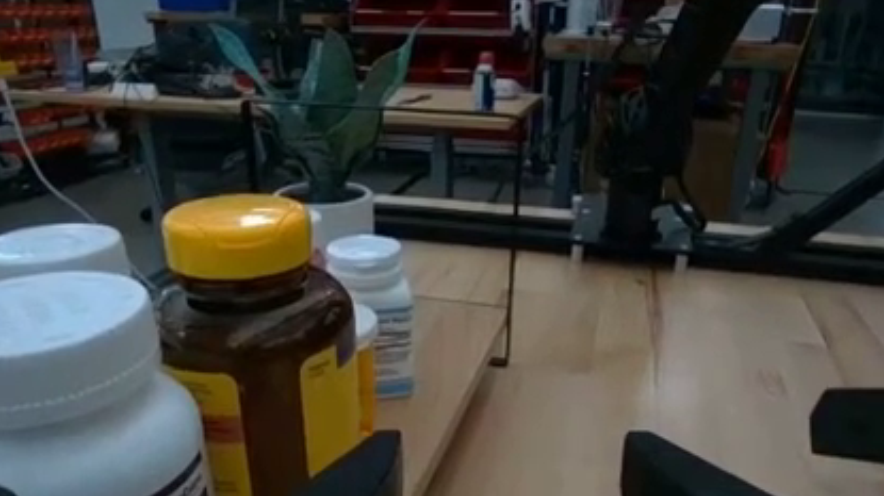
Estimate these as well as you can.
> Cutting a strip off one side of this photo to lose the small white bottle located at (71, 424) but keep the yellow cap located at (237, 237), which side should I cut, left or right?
left
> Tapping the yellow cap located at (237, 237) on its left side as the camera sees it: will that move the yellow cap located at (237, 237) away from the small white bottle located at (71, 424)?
yes
